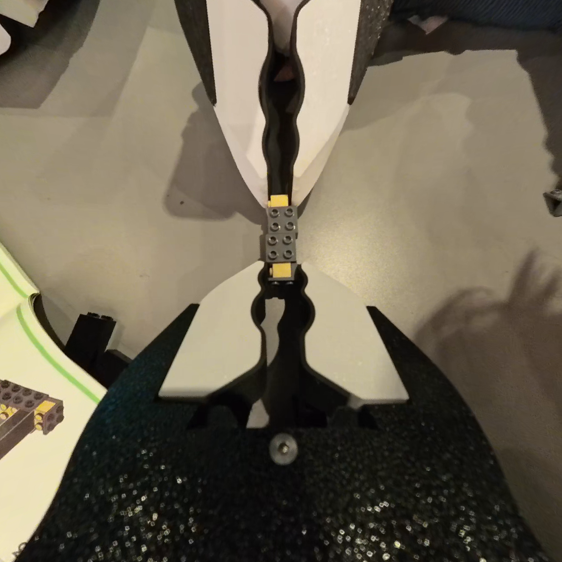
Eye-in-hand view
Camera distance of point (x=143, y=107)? 17.9 centimeters.
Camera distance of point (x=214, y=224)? 15.5 centimeters.
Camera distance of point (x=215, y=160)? 16.8 centimeters.
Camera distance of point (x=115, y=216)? 15.4 centimeters.
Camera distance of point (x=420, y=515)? 4.1 centimeters.
